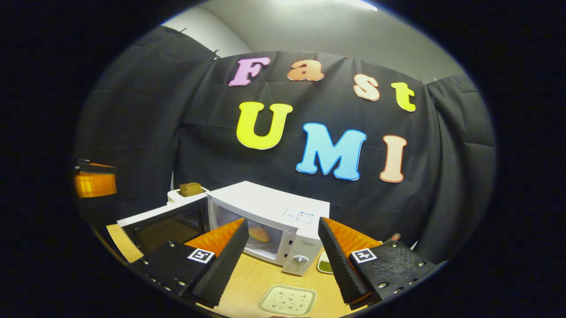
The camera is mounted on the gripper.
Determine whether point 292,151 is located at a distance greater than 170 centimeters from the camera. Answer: no
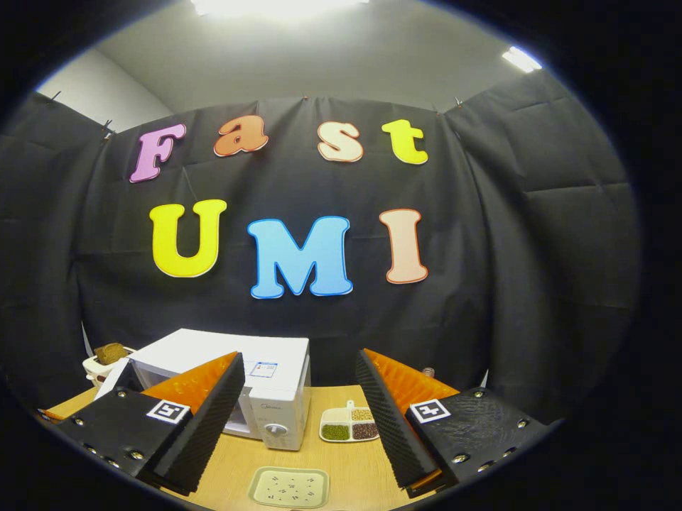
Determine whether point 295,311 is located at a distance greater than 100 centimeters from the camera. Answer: no
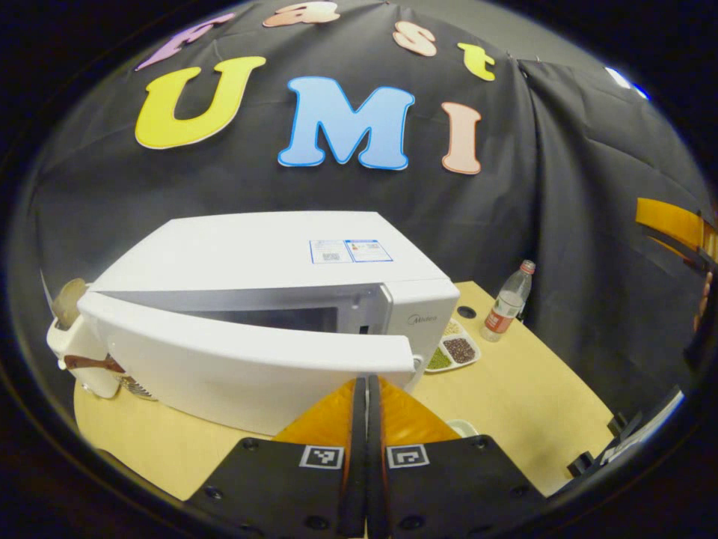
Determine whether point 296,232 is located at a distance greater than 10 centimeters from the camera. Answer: yes
